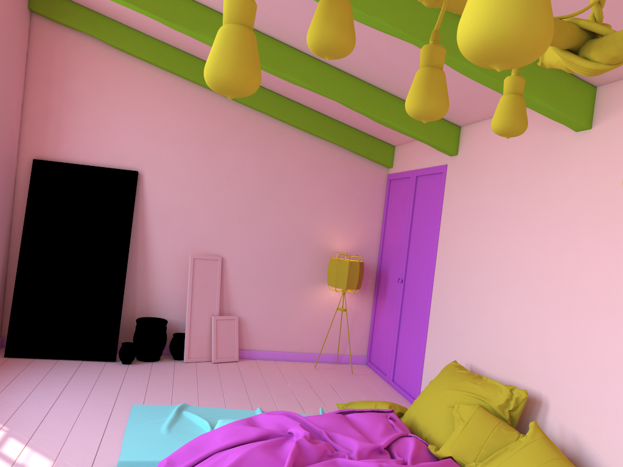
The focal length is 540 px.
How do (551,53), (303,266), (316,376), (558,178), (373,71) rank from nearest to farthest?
(551,53), (558,178), (373,71), (316,376), (303,266)

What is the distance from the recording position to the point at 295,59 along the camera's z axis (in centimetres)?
496

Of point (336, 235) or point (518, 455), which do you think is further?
point (336, 235)

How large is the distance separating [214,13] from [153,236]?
287 cm

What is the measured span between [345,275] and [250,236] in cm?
129

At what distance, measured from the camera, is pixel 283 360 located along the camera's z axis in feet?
22.9

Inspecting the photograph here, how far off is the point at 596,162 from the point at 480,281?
1538 mm

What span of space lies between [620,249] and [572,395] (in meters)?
1.01

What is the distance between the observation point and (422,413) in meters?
4.18

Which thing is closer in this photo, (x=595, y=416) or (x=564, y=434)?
(x=595, y=416)

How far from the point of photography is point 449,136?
534cm

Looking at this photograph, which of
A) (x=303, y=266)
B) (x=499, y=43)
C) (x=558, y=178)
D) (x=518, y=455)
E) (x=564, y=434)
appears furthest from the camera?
(x=303, y=266)

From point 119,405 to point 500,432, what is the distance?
10.6ft

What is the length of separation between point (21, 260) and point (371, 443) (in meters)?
4.52

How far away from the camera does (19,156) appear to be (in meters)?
6.18

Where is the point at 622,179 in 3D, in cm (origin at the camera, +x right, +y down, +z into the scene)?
(190, -37, 330)

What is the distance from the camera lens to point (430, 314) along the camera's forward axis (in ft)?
18.4

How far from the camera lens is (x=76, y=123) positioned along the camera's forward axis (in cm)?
629

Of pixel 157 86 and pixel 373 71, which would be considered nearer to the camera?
pixel 373 71

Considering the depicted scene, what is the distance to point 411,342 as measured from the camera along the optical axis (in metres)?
6.01

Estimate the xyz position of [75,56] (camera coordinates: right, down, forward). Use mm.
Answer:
(-2730, -2119, 6249)

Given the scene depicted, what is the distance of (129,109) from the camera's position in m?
6.41

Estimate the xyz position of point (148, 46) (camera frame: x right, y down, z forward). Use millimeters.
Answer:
(-1899, -2256, 6297)
